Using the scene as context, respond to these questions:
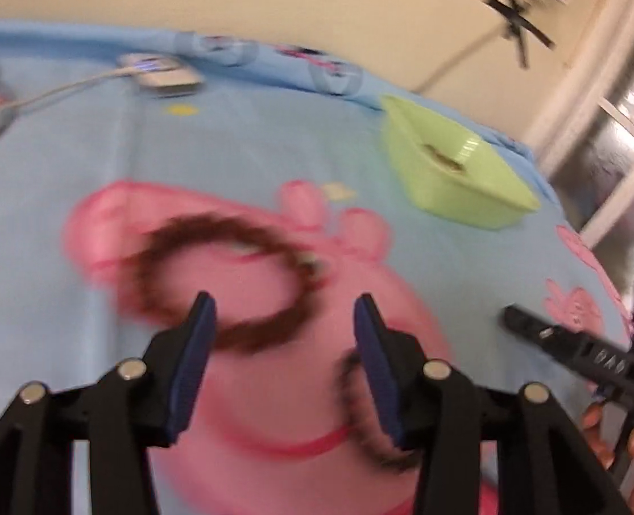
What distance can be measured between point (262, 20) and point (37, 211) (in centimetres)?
34.4

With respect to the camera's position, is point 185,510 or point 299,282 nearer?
point 185,510

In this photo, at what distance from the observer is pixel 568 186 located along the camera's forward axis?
26.30 inches

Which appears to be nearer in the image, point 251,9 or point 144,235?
point 144,235

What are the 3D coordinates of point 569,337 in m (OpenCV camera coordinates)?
(0.166, 0.056, 0.182)

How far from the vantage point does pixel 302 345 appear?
179 mm

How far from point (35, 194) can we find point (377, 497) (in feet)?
0.818

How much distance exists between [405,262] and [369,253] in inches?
1.29

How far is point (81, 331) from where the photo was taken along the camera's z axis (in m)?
0.130

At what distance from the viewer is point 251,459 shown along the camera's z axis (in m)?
0.130

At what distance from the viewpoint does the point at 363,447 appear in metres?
0.154

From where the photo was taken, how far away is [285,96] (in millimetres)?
372

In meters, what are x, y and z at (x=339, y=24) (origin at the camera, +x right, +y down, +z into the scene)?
(0.037, -0.302, 0.385)

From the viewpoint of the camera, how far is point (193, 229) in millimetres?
196

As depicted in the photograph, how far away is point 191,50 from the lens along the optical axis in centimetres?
31.6

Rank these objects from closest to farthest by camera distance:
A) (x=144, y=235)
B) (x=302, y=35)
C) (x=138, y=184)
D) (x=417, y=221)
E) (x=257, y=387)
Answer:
(x=257, y=387), (x=144, y=235), (x=138, y=184), (x=417, y=221), (x=302, y=35)

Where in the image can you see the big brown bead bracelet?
[222,282]

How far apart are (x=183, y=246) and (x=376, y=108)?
14.78 inches
